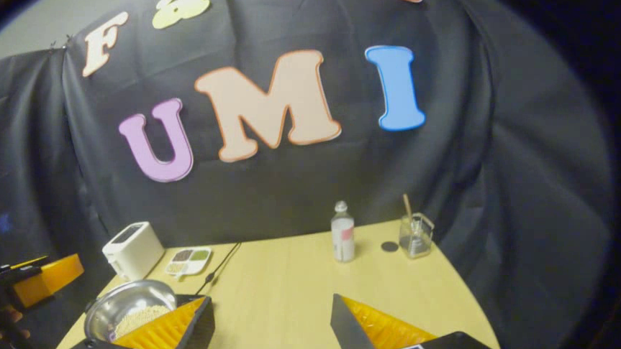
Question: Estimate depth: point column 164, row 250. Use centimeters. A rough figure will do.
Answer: About 76 centimeters.

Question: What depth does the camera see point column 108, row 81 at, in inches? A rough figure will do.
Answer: About 21 inches.

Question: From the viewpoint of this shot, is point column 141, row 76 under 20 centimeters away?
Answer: Nope.

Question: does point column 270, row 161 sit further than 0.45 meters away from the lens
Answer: Yep.

